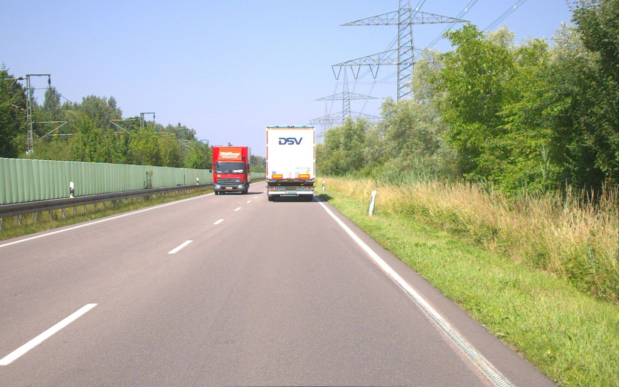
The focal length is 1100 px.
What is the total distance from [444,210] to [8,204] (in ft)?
38.9

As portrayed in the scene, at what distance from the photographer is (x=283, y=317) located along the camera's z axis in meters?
11.8

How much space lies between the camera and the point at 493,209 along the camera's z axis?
2259 centimetres

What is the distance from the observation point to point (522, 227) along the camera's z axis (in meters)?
20.2

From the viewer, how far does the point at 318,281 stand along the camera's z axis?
15.5 meters

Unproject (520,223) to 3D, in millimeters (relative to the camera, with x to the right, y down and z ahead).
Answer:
(3862, 621, 20053)

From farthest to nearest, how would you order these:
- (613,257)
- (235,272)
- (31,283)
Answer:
(235,272) → (31,283) → (613,257)

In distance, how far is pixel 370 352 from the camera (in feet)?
31.2

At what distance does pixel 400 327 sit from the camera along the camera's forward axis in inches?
436

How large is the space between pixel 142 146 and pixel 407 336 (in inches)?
2353

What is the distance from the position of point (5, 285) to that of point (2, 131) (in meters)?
23.7

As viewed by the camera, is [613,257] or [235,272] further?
[235,272]

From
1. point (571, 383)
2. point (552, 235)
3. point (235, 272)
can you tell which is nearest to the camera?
point (571, 383)

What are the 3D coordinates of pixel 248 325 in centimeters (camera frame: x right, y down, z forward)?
(-60, 136, 1112)

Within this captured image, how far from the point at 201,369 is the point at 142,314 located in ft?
10.7

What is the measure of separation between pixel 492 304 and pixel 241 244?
1198 centimetres

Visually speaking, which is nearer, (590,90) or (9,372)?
(9,372)

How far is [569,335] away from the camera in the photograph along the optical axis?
982 cm

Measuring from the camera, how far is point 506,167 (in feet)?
116

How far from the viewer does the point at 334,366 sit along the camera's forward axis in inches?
349

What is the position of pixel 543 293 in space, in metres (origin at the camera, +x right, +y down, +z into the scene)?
(3.06, 1.34, 14.29)

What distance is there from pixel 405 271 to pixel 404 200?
25167mm

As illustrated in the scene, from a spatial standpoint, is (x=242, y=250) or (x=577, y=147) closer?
(x=242, y=250)
